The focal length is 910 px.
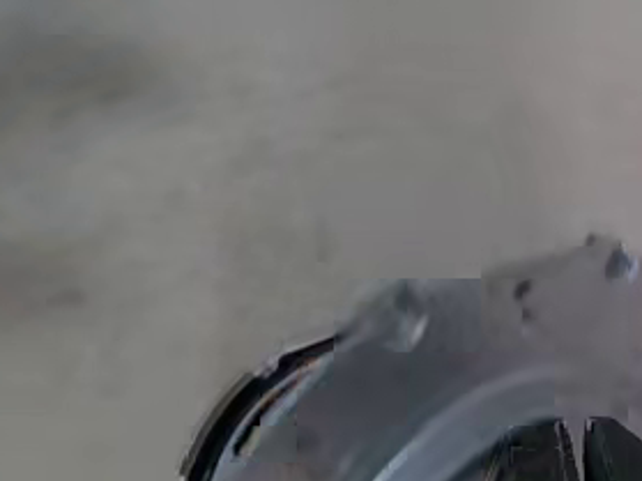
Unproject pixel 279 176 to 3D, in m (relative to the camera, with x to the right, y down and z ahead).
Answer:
(-0.011, -0.019, 0.278)

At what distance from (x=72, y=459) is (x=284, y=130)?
0.378ft

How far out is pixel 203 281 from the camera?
261 mm

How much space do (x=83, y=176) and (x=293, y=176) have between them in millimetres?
68

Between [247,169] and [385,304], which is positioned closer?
[385,304]

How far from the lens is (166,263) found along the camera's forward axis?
268 millimetres

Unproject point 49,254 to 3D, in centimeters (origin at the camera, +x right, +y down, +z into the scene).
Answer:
(-7.7, 0.5, 28.2)

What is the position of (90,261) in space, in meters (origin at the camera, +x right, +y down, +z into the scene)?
(-0.064, 0.007, 0.276)

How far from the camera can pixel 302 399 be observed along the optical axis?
0.332 ft

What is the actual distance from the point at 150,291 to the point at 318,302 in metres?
0.049

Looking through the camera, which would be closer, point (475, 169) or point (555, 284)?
point (555, 284)

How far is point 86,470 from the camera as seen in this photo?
0.762 feet

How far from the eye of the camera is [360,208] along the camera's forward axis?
10.30 inches

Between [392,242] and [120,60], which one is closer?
[392,242]

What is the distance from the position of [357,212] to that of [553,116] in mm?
64

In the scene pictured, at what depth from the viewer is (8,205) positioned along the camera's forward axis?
29.9 centimetres

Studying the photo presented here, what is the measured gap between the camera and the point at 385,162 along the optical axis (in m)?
0.270

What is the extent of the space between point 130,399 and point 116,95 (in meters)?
0.118

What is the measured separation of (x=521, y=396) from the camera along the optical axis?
0.326ft

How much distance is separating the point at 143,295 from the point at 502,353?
0.583 ft

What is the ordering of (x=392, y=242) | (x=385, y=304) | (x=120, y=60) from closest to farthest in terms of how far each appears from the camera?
(x=385, y=304) < (x=392, y=242) < (x=120, y=60)

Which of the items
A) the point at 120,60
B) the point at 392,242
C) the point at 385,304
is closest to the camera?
the point at 385,304

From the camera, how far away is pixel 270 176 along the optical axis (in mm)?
279
